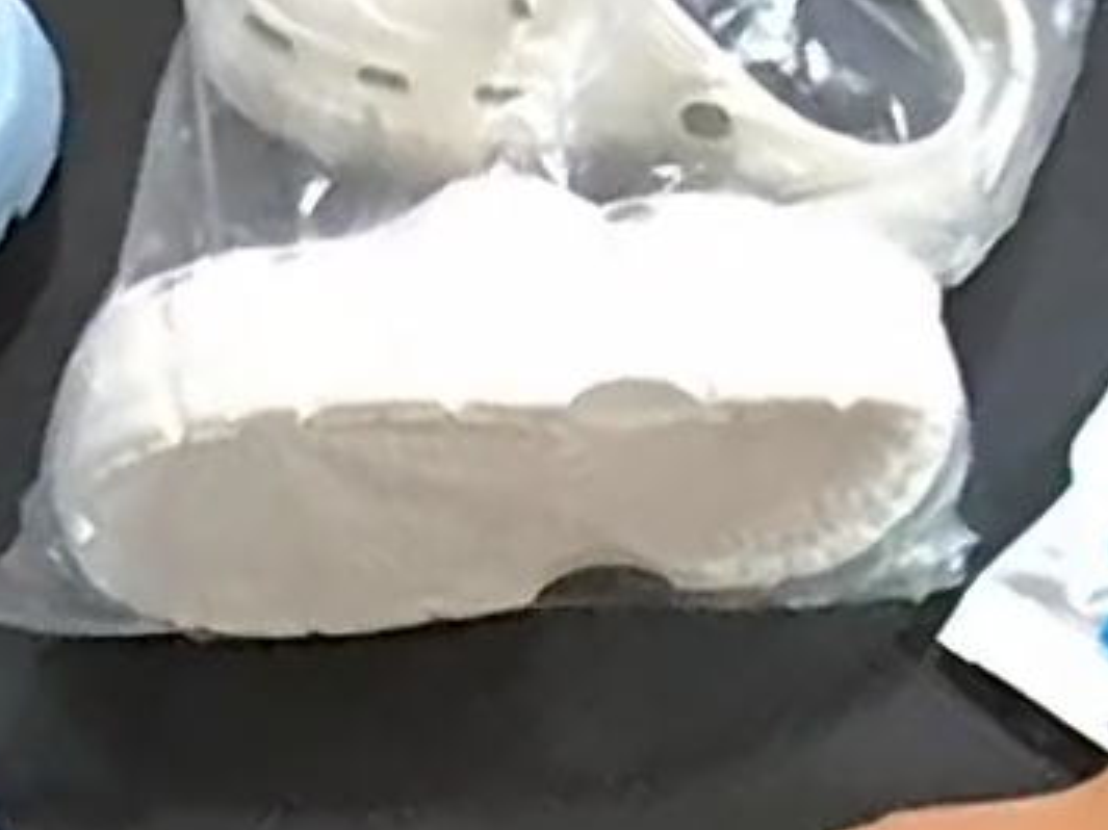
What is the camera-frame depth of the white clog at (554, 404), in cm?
54.5
